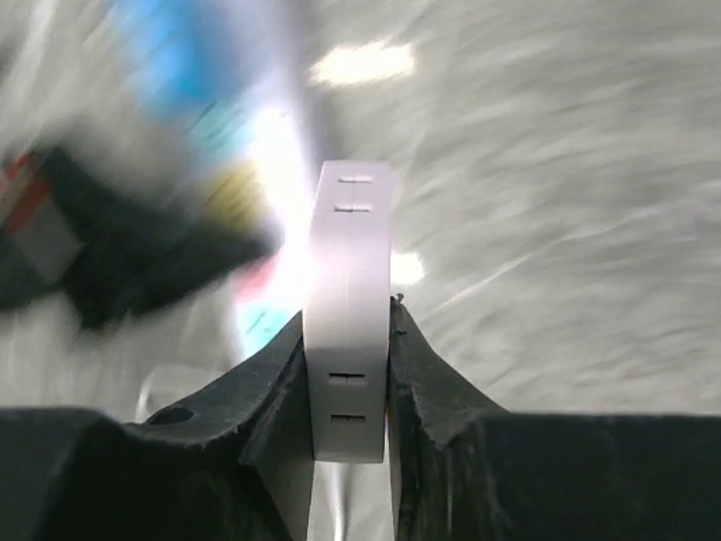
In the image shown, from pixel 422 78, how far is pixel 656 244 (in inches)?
6.14

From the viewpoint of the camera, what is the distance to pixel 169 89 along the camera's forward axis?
34.2 centimetres

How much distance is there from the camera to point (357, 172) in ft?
0.462

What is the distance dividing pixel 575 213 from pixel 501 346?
91 mm

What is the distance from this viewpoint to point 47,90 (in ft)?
1.208

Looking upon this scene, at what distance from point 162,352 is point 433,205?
9.17 inches

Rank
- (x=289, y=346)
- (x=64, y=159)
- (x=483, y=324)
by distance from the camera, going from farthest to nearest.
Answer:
(x=483, y=324) > (x=64, y=159) > (x=289, y=346)

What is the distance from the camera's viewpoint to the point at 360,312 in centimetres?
11.7

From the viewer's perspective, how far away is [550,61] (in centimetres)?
27.6

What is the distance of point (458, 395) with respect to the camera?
86mm

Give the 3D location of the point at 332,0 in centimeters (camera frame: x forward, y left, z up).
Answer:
(29.7, 1.5, 15.0)

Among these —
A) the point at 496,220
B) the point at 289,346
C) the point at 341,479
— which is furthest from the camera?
the point at 341,479

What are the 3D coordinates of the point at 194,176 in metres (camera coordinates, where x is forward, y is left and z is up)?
(0.356, 0.109, 0.062)

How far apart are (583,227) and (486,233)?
53 mm

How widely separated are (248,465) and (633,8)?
28.3 centimetres

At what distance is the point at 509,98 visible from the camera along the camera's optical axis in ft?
0.942

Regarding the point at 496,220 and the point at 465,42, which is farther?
the point at 496,220

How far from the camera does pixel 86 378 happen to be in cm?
44.1

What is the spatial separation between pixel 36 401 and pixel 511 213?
418 mm

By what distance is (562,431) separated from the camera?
3.3 cm

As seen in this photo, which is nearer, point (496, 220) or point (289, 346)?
point (289, 346)

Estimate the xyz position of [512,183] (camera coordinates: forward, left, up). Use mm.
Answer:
(300, -85, 49)
